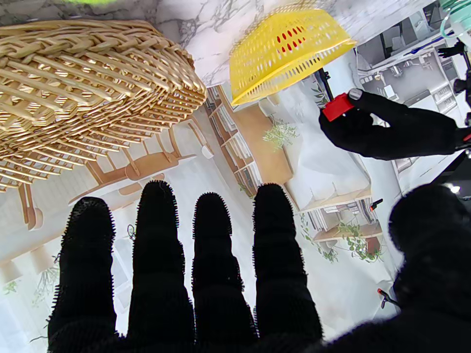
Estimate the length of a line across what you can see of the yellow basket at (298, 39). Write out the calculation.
Physical size ≈ 15.2 cm
Opposite edges: (230, 78), (335, 20)
Size in pixels = √((335 - 230)² + (78 - 20)²) = 120 px
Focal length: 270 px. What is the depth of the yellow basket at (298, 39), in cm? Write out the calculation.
Distance = focal length · physical size / size in pixels = 270 · 15.2 / 120 = 34.2 cm
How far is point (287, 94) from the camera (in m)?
1.153
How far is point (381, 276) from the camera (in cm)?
127.3
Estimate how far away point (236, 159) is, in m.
1.018
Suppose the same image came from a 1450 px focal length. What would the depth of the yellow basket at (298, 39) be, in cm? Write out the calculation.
Distance = focal length · physical size / size in pixels = 1450 · 15.2 / 120 = 183.7 cm
